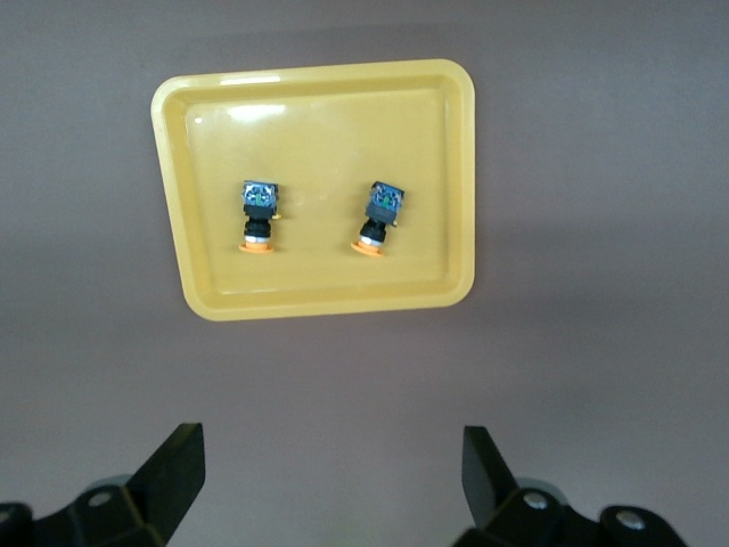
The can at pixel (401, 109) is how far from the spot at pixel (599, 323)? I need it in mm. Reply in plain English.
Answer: No can in view, so I can't say.
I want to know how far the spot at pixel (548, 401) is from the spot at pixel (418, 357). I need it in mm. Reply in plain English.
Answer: I get 186 mm.
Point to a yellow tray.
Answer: (320, 127)
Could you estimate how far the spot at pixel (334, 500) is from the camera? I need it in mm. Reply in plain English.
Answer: The camera is 616 mm from the spot at pixel (334, 500).
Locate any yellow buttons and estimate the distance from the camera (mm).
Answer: (260, 212), 478 mm
